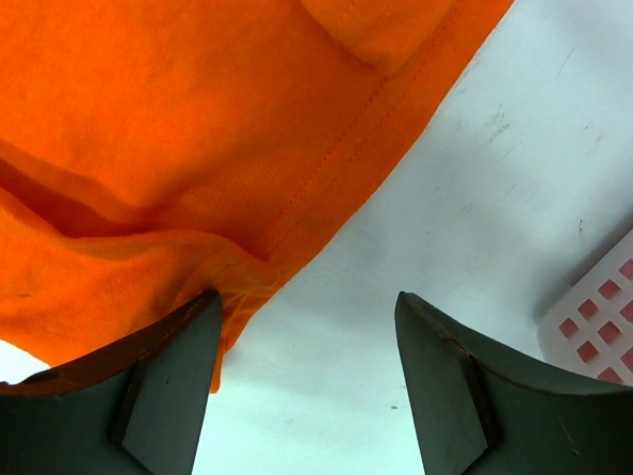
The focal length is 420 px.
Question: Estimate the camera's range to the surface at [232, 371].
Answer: Around 17.5 cm

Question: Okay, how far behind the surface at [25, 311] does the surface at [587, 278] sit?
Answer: Around 3.6 cm

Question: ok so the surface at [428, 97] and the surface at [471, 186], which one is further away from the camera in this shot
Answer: The surface at [471, 186]

